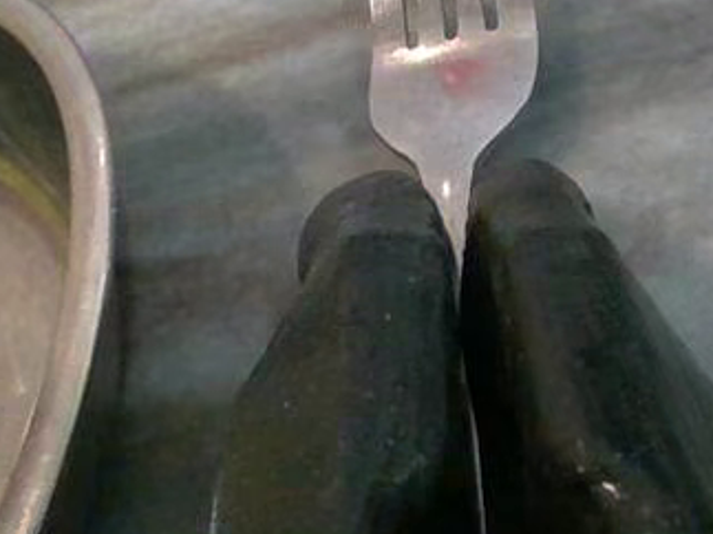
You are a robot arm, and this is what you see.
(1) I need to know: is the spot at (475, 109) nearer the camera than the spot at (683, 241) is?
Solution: no
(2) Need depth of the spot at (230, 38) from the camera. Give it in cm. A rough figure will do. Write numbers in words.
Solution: fifteen centimetres
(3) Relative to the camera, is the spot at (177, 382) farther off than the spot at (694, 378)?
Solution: yes
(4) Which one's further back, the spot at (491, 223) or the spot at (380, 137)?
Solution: the spot at (380, 137)
